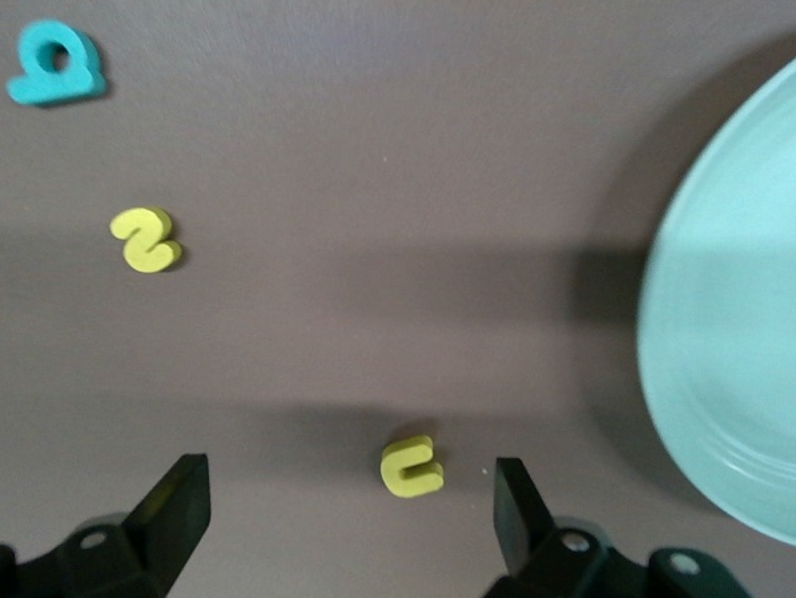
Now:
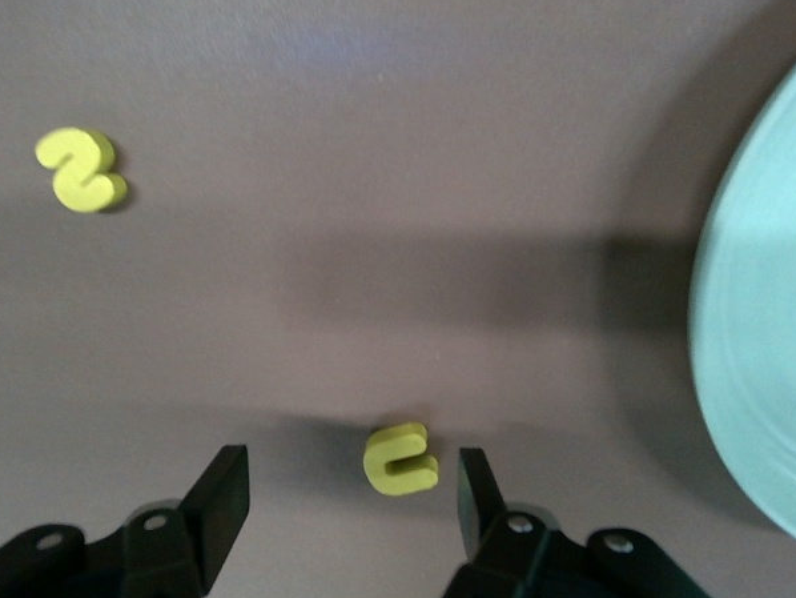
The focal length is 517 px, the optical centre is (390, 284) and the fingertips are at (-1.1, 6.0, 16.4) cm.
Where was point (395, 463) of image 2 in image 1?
[407, 469]
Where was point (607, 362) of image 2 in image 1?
[574, 361]
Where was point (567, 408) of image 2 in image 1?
[543, 404]
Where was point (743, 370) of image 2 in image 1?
[682, 366]
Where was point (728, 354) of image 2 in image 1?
[670, 353]
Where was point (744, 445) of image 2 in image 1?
[684, 433]
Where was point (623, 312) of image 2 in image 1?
[586, 316]
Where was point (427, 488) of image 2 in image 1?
[435, 490]
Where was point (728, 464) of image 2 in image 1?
[671, 450]
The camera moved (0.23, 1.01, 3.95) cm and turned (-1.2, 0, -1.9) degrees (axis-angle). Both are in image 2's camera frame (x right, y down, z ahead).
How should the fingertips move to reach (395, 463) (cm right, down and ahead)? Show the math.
Same point in image 1: (407, 469)
Lens distortion: small
With the camera's turn undone = (407, 469) rotated by (1.2, 0, 1.9) degrees = (401, 457)
Shift in x = 401 - 395 = 6 px, too small to triangulate
Depth ≈ 18.4 cm
Right of the camera = (x - centre x) × depth / focal length = (395 - 390) × 18.4 / 517 = 0.2 cm
Down from the camera = (y - centre y) × depth / focal length = (463 - 284) × 18.4 / 517 = 6.4 cm
Offset = (right, down, depth) - fingertips = (0.2, 6.4, 18.4) - (-1.1, 6.0, 16.4) = (1.3, 0.4, 2.0) cm
Between the fingers? no
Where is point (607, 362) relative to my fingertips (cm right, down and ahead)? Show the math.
Same point in image 1: (574, 361)
Lens distortion: small
With the camera's turn undone = (574, 361) rotated by (1.2, 0, 1.9) degrees = (571, 356)
Shift in x = 571 - 607 = -36 px
Pixels from centre = 571 - 390 = 181 px
Depth = (focal length × move right - pixels from centre × move ahead) / shift = (517 × 0.23 - 181 × 3.95) / (-36) = (118.91 - 714.95) / (-36) = -596.04 / (-36) = 16.6 cm
Right of the camera = (x - centre x) × depth / focal length = (607 - 390) × 16.6 / 517 = 7.0 cm
Down from the camera = (y - centre y) × depth / focal length = (362 - 284) × 16.6 / 517 = 2.5 cm
Offset = (right, down, depth) - fingertips = (7.0, 2.5, 16.6) - (-1.1, 6.0, 16.4) = (8.1, -3.5, 0.2) cm
Between the fingers? no
